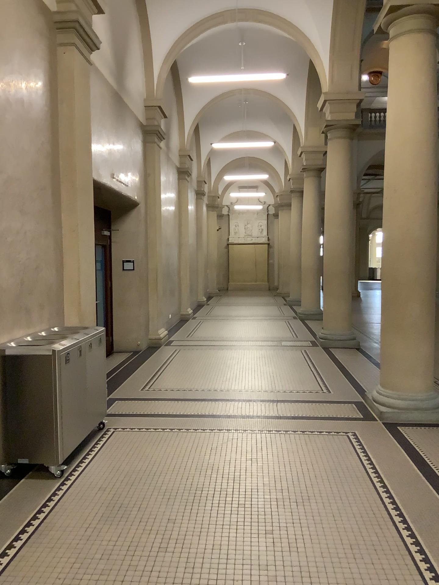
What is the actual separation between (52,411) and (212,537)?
1.54 meters

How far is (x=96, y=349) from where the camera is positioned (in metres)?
4.32

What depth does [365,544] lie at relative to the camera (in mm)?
2803

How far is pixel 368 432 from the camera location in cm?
455

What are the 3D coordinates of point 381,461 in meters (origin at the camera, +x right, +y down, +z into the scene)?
(1.31, 1.41, 3.91)

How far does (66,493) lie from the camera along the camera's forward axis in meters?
3.43

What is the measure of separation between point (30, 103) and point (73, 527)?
3.43 meters

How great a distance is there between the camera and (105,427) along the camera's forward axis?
185 inches

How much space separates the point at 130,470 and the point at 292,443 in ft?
4.73

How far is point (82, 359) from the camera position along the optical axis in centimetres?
411

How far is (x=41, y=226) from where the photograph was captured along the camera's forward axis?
15.2 ft

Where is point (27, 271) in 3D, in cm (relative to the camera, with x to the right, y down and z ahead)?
(-172, -13, 437)

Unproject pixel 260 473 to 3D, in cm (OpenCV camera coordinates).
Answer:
(32, 143, 373)

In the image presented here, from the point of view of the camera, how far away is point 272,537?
113 inches

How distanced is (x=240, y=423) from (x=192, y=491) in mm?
1445

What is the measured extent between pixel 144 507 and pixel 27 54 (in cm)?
380

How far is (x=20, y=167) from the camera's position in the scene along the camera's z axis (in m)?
4.20
